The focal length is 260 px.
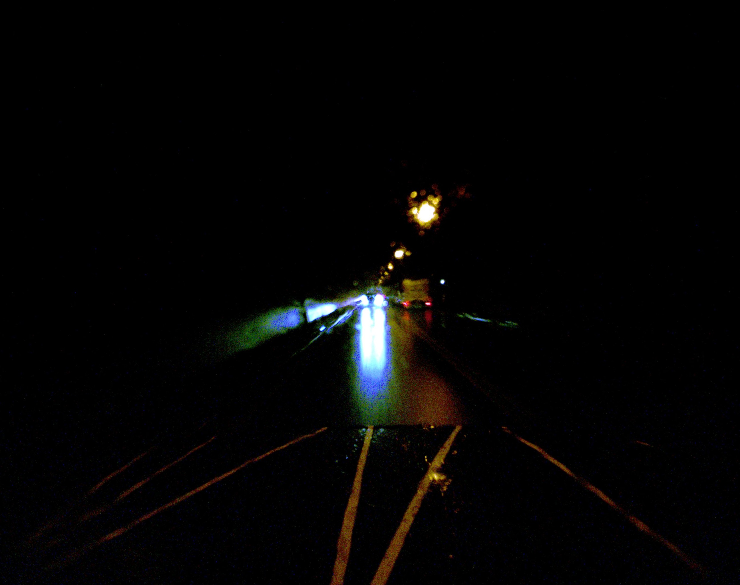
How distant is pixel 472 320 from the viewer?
559 inches

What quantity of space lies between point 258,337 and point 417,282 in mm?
13772

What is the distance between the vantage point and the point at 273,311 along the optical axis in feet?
28.9

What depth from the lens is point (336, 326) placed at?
44.4 feet

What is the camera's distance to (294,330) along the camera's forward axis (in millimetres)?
10531

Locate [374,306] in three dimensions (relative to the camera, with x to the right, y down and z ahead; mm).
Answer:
(310, 1187, 28135)

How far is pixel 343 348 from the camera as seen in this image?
8.06 metres

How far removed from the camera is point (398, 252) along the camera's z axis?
71.7 feet

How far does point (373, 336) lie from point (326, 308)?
8898mm

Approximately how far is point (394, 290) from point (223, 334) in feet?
47.7

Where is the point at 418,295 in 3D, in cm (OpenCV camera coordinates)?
(345, 1, 1922)

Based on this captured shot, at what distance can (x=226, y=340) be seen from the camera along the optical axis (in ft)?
19.1

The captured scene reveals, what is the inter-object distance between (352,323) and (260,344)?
754cm

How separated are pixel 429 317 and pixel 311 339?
1207 cm

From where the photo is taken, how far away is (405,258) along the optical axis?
2618 centimetres

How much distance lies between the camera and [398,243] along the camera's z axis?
17.9 m

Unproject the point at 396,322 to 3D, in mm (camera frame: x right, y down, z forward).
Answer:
(1416, 1510, 14602)
